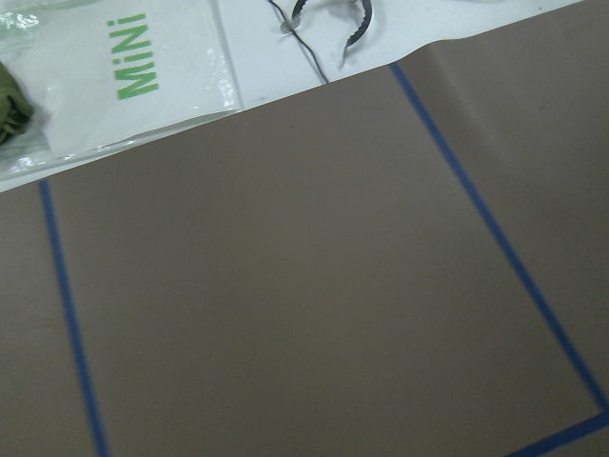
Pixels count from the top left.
how about the surface at <95, 329>, is it farther than 600 millimeters from the camera
Answer yes or no.
Answer: No
Give me the range from the camera to the surface at <49, 357>. Answer in millimetres. Roughly is fine.
Answer: 398 millimeters
What's the distance to the surface at <454, 340> from the camera position? Answer in millimetres. Roughly is fine.
Answer: 387 millimeters
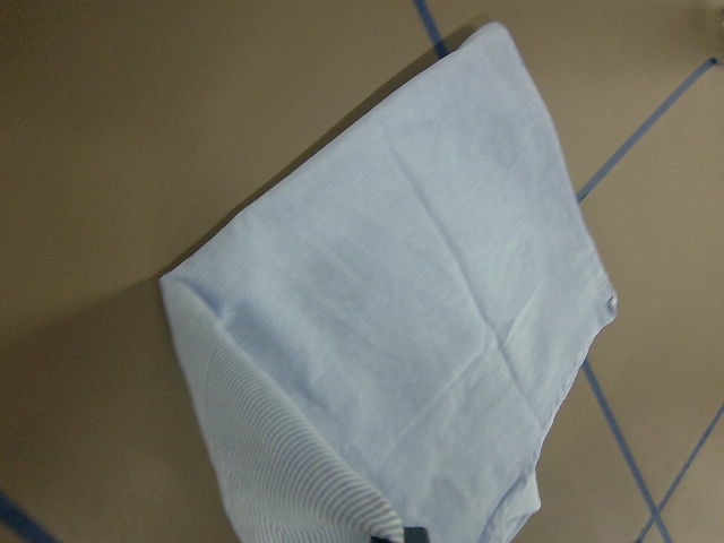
how about the surface at <253, 162>, is it farther than 200 millimeters from the camera
Answer yes or no.
Answer: Yes
Give me the range from the camera to the surface at <277, 403>. Answer in millimetres. Roughly is fine.
Answer: 227 millimeters
What's the distance to the surface at <177, 186> from the camera position? Answer in millimetres. Roughly is fine.
Answer: 315 millimeters
